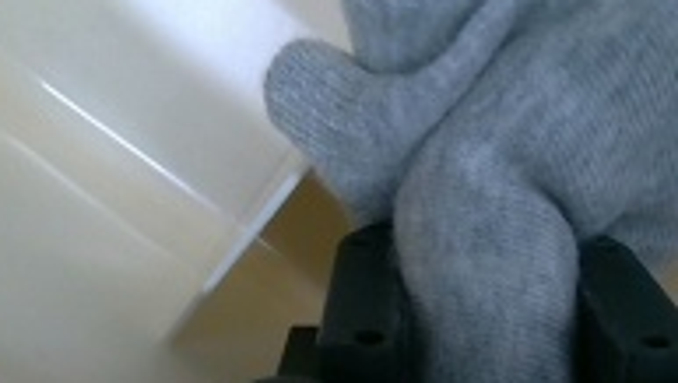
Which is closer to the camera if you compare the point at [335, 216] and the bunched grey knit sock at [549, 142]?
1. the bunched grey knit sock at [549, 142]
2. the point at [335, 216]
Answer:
1.
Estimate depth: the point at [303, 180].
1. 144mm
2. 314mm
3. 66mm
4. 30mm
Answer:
1.
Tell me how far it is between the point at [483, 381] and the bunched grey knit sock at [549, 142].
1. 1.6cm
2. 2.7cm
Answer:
2.
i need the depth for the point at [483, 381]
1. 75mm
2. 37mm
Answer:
1.
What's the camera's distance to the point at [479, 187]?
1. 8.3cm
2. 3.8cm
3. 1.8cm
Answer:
1.
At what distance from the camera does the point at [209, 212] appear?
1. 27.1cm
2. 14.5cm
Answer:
2.
